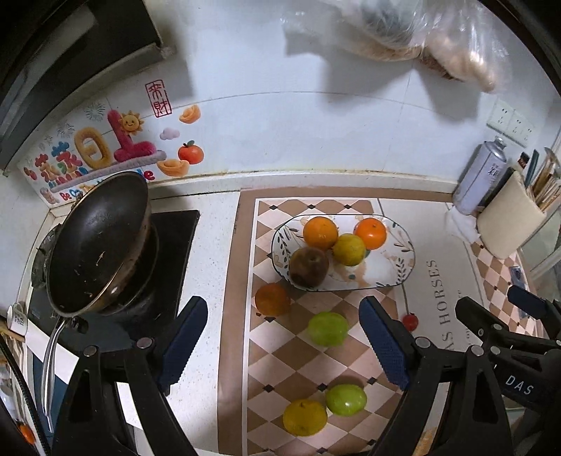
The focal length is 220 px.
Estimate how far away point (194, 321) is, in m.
0.093
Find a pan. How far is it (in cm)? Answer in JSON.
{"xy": [102, 238], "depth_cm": 36.3}
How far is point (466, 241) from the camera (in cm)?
40.0
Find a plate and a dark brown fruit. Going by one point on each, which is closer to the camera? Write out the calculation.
Plate: at (386, 266), depth: about 37.4 cm
Dark brown fruit: at (308, 265), depth: about 32.2 cm
Depths: 32.2 < 37.4
Closer: dark brown fruit
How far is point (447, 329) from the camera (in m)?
0.299
